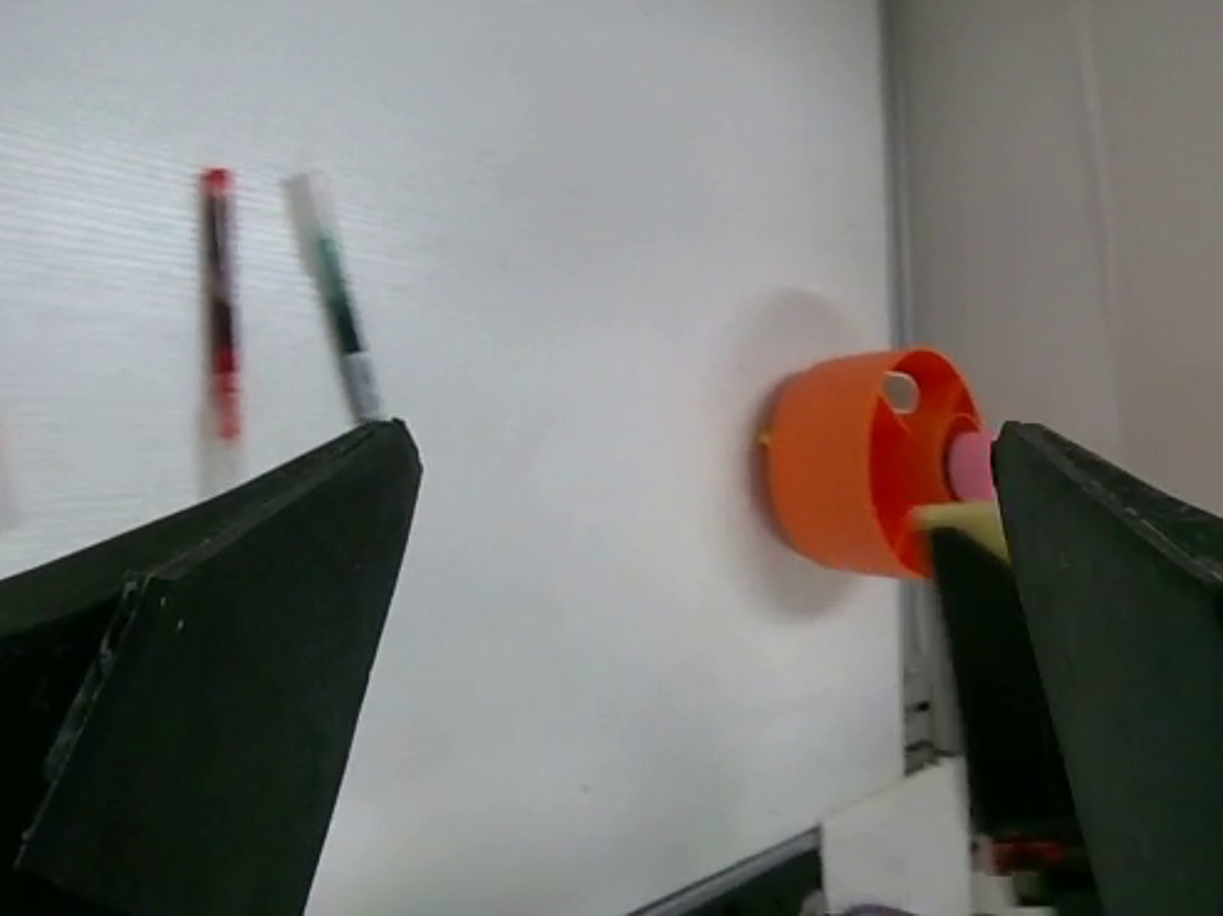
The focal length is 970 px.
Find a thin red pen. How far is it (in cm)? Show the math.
Position in the image: (216, 179)
Opposite edges: (216, 169), (226, 438)
Apparent span = √((226 − 216)² + (438 − 169)²) = 269 px
Actual span ≈ 11.2 cm
Depth = focal length × actual span ÷ apparent span = 970 × 11.2 ÷ 269 = 40.4 cm
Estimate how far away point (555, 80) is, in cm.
54.6
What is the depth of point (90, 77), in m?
0.371
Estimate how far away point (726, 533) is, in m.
0.614
